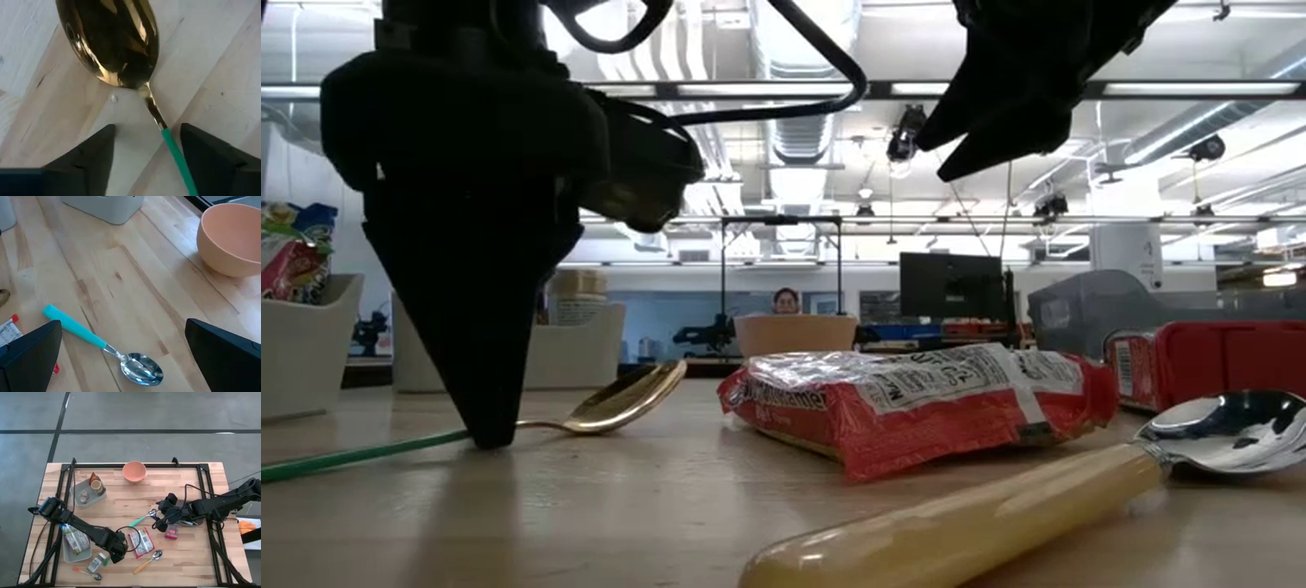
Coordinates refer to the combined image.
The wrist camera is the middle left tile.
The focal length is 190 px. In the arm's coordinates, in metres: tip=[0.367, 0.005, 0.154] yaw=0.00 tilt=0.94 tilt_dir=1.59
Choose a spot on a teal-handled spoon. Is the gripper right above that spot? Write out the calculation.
Teal-handled spoon: pixel (99, 341)
Spot straight below the gripper: (121, 380)
Gap right in the image ~ -0.030 m
Gap up in the image ~ 0.047 m
Image right, in the arm's axes = (cos(yaw), sin(yaw)) = (cos(0.00), sin(0.00)) = (1.000, 0.000)
Image up, in the arm's axes = (-sin(yaw), cos(yaw)) = (0.000, 1.000)
Move = gap right * image right + gap up * image up = -0.030 * (1.000, 0.000) + 0.047 * (0.000, 1.000) = (-0.030, 0.047) m
Target = tip + move = (0.367, 0.005) + (-0.030, 0.047) = (0.337, 0.052) m
Distance to move = sqrt((-0.030)**2 + 0.047**2) = 0.056 m
Lined up (within 0.02 m)? 0.056 >= 0.02, so no
